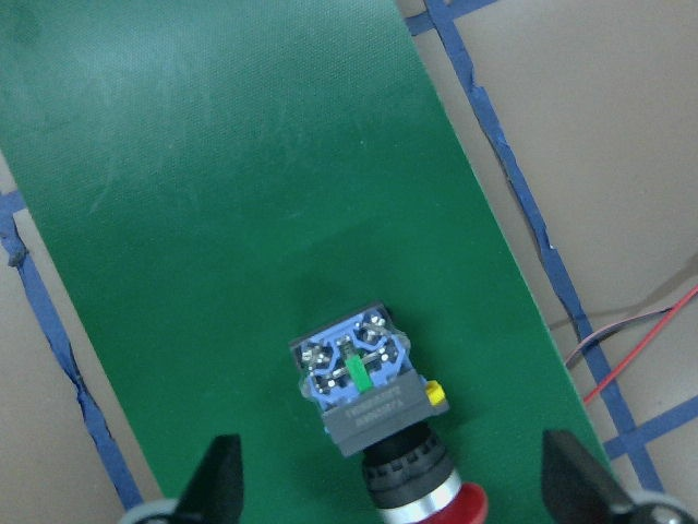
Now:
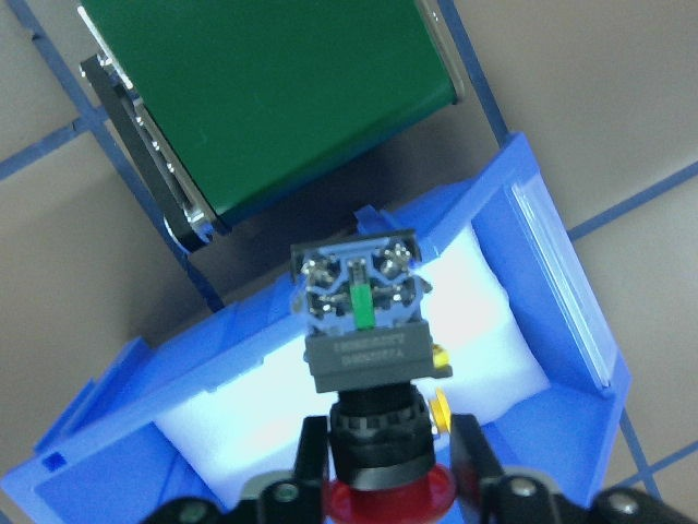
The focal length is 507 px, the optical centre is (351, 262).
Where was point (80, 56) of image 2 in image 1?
out of view
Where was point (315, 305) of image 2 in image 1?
moved
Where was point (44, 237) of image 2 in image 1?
out of view
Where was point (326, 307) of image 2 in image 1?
moved
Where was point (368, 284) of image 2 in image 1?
moved
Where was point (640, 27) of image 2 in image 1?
out of view
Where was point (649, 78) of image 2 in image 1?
out of view
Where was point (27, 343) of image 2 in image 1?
out of view
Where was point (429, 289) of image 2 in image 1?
moved
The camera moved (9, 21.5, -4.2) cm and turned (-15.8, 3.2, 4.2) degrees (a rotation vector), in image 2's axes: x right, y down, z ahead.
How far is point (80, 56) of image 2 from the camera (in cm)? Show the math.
Same point in image 1: out of view, so can't triangulate
Depth: about 32.1 cm
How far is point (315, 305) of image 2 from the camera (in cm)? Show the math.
Same point in image 1: it moved, so can't triangulate
Depth: about 14.2 cm
